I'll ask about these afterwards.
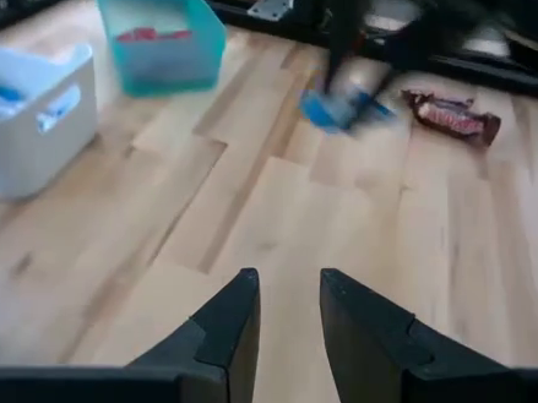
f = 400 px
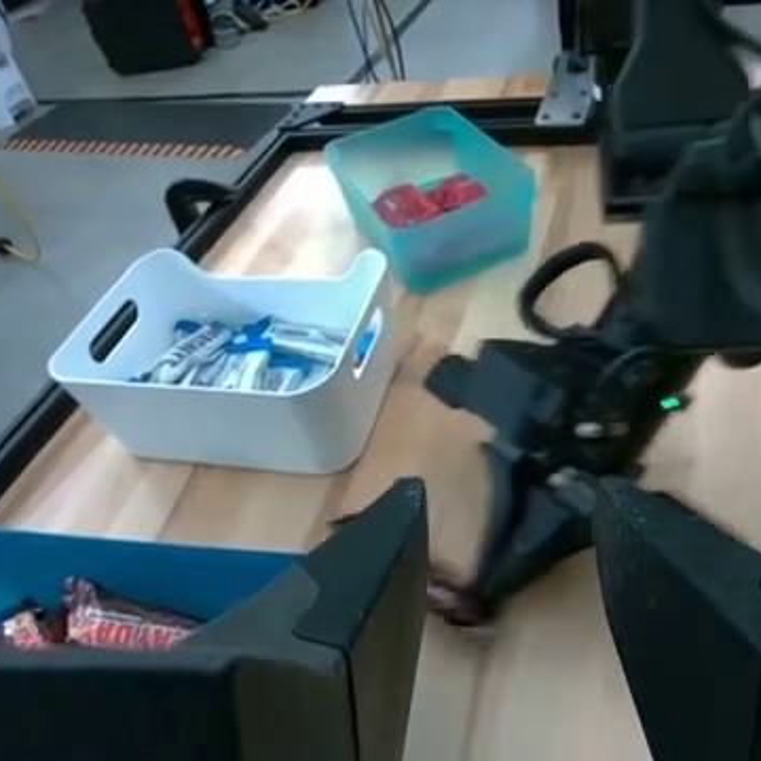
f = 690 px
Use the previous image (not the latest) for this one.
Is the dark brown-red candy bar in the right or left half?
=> right
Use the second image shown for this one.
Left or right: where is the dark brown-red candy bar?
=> left
